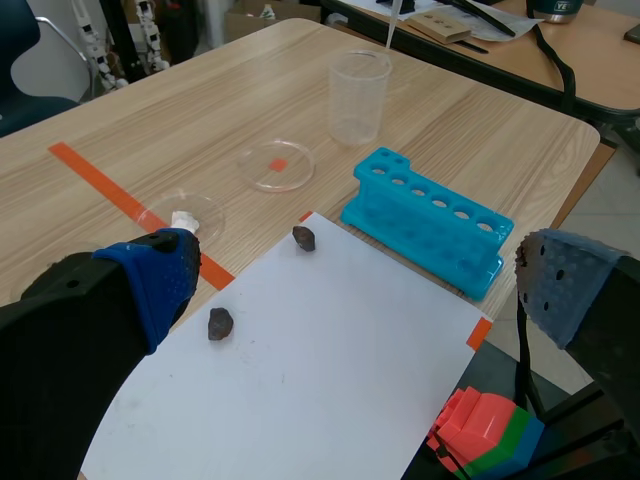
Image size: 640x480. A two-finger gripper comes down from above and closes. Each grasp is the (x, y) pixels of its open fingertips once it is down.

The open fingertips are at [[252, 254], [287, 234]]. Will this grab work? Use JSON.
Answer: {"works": false, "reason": "misses"}

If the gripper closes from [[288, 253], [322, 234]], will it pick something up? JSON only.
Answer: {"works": true}

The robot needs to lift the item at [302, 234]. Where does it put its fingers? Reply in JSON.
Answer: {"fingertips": [[283, 241], [324, 242]]}

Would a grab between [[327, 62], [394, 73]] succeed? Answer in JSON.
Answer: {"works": false, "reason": "slips"}

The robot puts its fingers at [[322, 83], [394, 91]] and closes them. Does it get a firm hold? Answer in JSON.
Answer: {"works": true}

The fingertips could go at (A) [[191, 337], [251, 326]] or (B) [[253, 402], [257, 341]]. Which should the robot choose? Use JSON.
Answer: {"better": "A", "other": "misses"}

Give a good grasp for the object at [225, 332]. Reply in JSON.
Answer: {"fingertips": [[198, 328], [245, 325]]}

